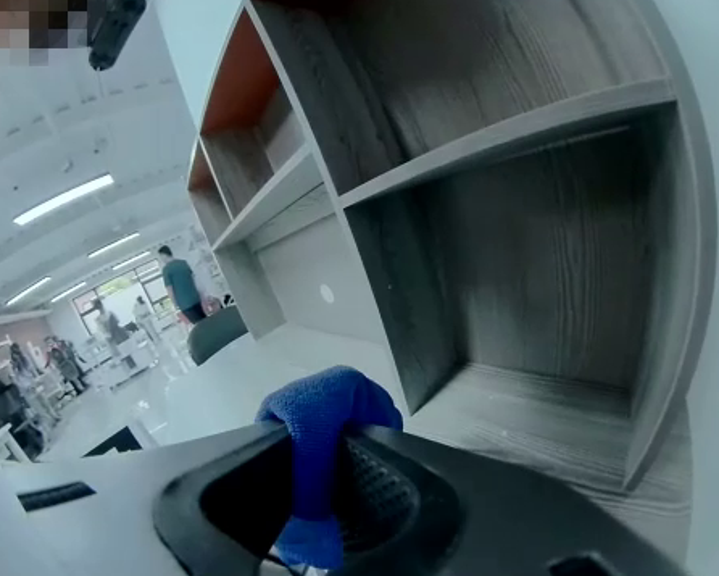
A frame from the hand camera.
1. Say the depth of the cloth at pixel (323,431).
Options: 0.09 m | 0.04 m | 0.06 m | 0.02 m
0.09 m
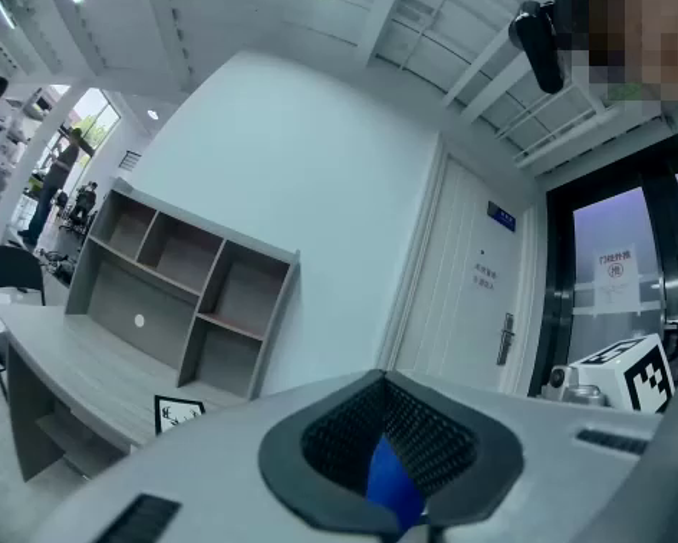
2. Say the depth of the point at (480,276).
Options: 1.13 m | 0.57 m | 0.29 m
1.13 m
